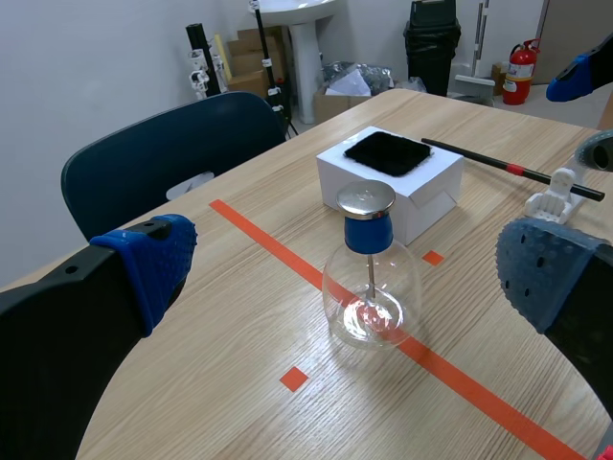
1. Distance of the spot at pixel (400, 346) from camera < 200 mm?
No
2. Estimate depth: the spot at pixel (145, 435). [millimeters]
About 327 mm from the camera.
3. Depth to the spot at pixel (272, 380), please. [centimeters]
Depth: 35.2 cm.
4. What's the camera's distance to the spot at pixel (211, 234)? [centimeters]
Around 53.8 cm.
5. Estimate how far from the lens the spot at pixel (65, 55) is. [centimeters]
It's 131.8 cm away.
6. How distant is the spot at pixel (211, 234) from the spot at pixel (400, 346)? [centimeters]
roughly 30.7 cm
